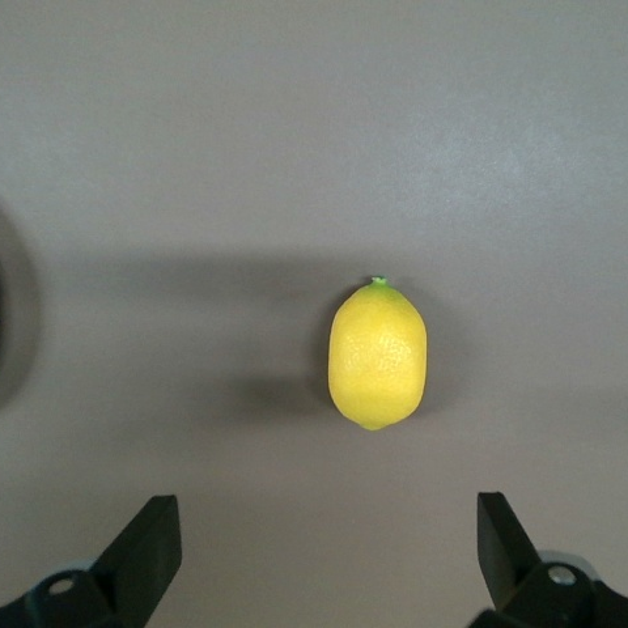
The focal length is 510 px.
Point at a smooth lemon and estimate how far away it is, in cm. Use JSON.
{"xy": [378, 355], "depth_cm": 28.9}
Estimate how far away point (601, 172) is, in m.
0.32
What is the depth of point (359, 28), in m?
0.30
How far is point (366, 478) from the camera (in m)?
0.36
